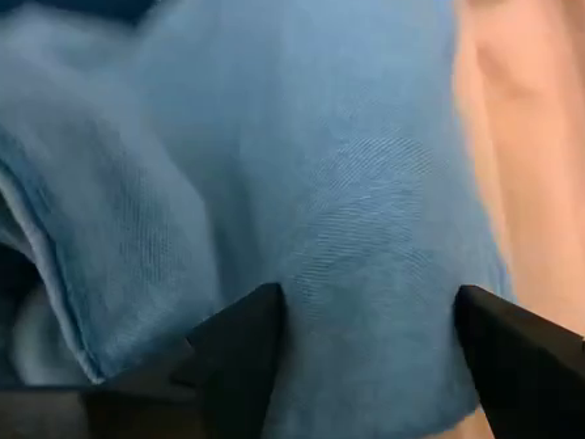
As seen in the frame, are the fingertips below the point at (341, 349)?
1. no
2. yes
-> 1
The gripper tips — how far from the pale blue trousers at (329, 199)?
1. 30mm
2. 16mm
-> 1
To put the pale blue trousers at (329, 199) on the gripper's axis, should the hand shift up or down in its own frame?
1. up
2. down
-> 1
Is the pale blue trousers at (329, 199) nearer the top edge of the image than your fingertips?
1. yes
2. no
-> 1
